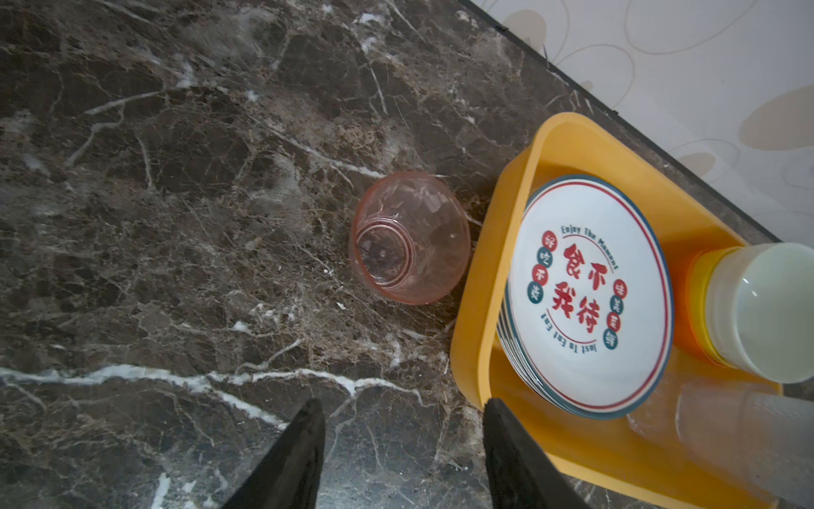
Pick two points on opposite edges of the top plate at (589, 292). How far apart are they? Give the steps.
Actual size ~ 19.9 cm
Edge pixels: (567, 410), (616, 189)
Apparent size = sqrt((616 - 567)**2 + (410 - 189)**2) = 226 px
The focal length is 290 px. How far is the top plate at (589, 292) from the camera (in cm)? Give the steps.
Distance = focal length * actual size / apparent size = 290 * 19.9 / 226 = 25.5 cm
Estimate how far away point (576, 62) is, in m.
0.363
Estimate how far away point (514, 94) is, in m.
0.313
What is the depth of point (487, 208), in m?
0.281
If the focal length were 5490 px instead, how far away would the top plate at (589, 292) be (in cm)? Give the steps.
Distance = focal length * actual size / apparent size = 5490 * 19.9 / 226 = 483.4 cm
